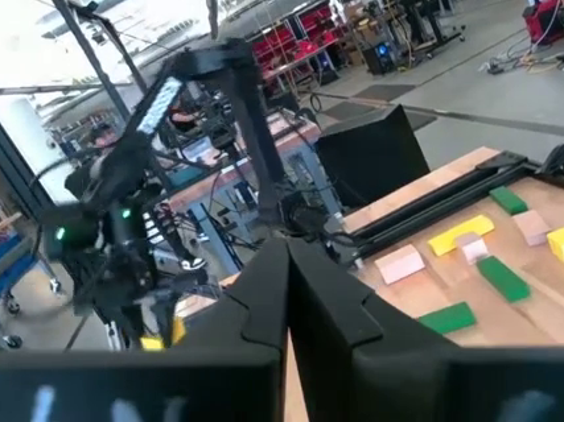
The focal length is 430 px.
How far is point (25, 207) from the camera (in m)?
0.675
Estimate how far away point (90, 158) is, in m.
0.569
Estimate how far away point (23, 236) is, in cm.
386.4
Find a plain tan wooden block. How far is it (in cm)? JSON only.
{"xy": [403, 263], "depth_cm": 63.4}
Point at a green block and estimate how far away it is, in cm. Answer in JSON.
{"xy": [499, 276], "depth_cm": 51.1}
